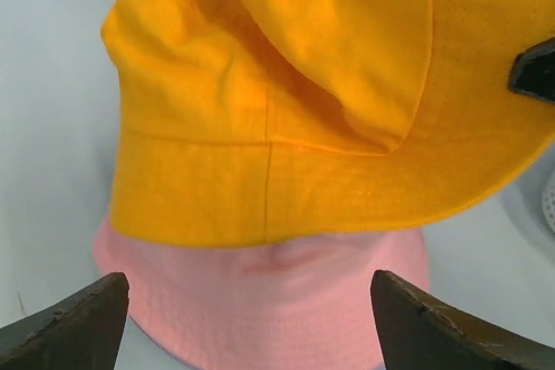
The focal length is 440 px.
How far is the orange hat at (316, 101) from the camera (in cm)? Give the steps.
Physical size ≈ 18.2 cm
Edge pixels: (122, 101), (536, 101)
Apparent size = 536 − 122 = 414 px
Depth = focal length × physical size / apparent size = 440 × 18.2 / 414 = 19.3 cm
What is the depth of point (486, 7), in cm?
14.3
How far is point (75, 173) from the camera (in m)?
0.456
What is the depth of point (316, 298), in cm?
25.2
